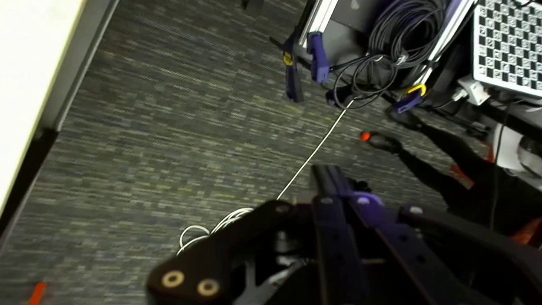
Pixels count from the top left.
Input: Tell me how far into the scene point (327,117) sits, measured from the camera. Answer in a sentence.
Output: The range from the camera to point (327,117) is 1857 mm.
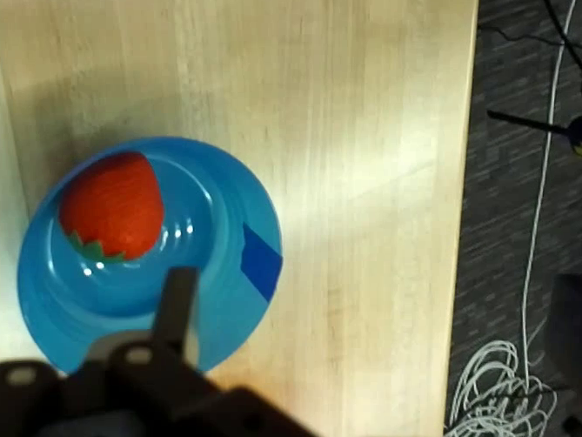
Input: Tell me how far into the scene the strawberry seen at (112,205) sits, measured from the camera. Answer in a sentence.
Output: The range from the camera to the strawberry seen at (112,205) is 266 mm.
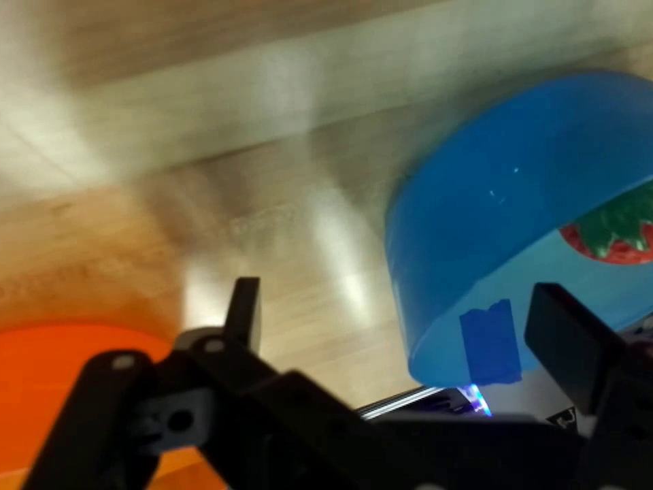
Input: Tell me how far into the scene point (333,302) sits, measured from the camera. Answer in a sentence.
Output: The range from the camera to point (333,302) is 210 mm.
